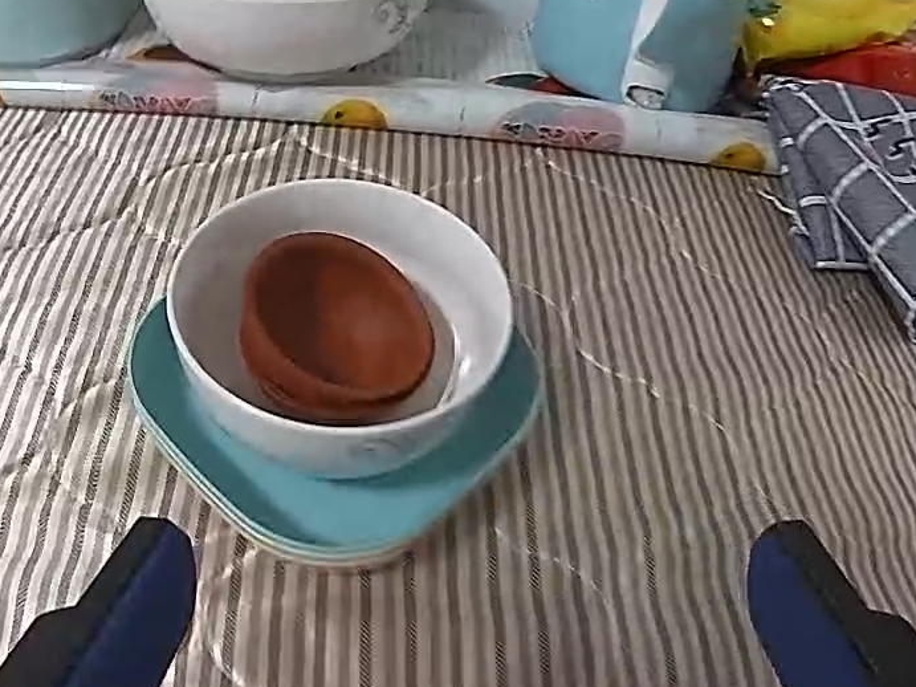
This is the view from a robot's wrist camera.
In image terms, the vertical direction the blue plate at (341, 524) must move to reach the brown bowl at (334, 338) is up.
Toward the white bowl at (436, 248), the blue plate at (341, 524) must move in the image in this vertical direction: up.
